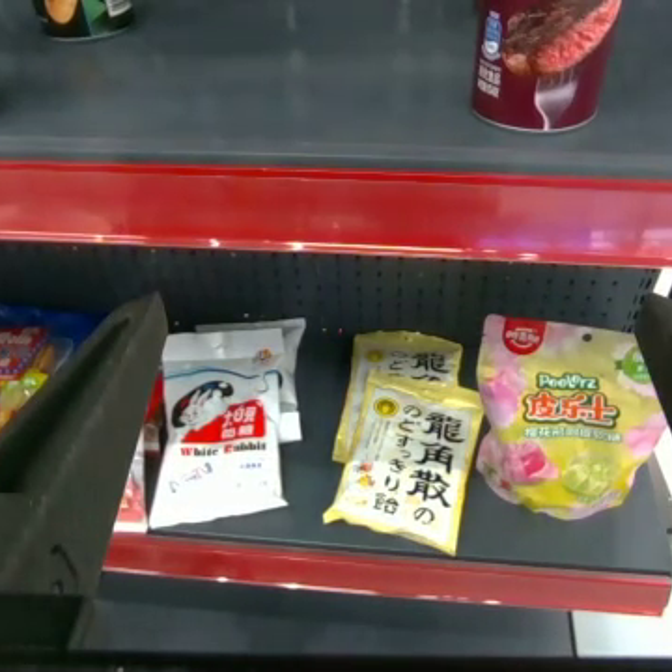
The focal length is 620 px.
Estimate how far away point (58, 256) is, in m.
0.760
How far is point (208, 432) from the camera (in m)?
0.652
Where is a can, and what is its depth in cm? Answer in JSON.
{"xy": [546, 40], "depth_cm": 27.9}
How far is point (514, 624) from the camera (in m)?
0.947
